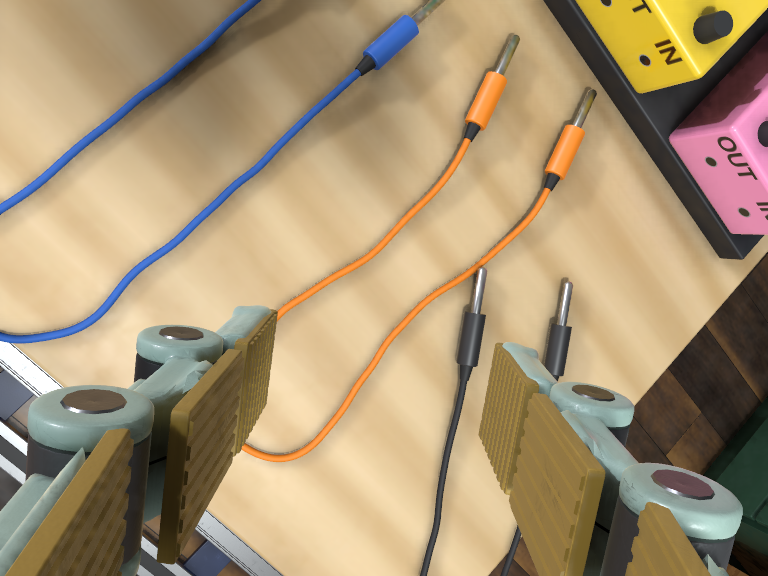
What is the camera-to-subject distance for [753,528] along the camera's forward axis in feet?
4.523

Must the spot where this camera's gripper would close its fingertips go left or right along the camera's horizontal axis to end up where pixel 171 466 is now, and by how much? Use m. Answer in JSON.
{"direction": "left", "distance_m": 0.039}

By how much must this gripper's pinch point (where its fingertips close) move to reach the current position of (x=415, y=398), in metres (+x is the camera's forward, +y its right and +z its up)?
(0.241, 0.022, -0.039)

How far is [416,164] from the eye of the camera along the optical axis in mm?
424

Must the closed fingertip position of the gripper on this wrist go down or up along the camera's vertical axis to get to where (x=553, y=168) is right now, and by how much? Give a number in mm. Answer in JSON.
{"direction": "up", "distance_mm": 110}

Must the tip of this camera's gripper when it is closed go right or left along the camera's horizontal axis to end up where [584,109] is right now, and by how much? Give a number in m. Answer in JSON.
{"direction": "right", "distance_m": 0.134}

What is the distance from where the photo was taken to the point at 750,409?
5.279 ft

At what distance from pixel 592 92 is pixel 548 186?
0.070 meters

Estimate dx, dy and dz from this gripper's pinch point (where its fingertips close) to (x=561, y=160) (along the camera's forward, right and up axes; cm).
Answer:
(24.5, 11.7, 11.5)

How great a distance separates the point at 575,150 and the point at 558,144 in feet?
0.038

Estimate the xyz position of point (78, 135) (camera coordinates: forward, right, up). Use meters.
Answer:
(0.359, -0.161, 0.081)

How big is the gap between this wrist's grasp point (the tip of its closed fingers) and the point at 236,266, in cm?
21.7

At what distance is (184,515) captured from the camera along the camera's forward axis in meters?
0.133

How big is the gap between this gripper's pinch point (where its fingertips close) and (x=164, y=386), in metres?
0.072

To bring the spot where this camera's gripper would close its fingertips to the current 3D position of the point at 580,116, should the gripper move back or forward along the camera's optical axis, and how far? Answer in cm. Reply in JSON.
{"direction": "forward", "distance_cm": 25.1}

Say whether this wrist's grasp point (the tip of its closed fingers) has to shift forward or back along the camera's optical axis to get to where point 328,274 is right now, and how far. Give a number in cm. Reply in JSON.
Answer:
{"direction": "forward", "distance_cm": 21.4}

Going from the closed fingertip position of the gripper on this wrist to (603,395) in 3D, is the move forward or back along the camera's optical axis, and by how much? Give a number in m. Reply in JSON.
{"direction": "back", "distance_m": 0.025}

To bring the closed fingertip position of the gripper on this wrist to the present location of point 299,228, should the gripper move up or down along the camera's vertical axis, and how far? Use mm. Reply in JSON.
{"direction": "up", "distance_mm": 67}

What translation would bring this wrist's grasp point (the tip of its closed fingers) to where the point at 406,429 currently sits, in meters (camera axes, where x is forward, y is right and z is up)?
(0.240, 0.016, -0.059)

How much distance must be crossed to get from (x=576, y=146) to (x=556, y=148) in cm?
1.3
